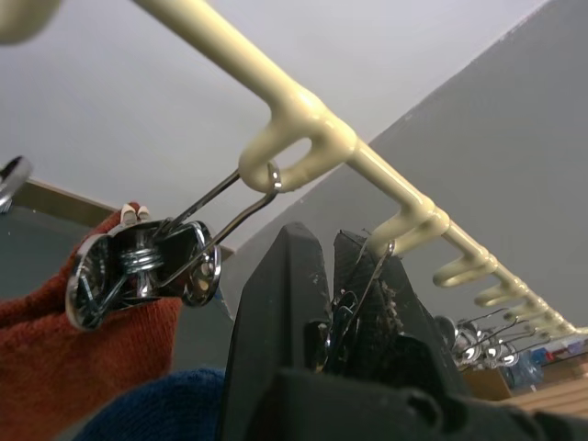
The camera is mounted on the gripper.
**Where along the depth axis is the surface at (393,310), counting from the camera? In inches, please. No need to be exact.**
approx. 3 inches

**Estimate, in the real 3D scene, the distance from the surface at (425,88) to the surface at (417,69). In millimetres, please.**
approx. 66 millimetres

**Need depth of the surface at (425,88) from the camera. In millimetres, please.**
approx. 866 millimetres

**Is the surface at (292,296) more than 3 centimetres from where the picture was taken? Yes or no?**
yes

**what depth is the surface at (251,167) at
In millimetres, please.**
approx. 86 millimetres

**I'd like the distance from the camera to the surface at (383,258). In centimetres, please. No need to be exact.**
approx. 8 centimetres

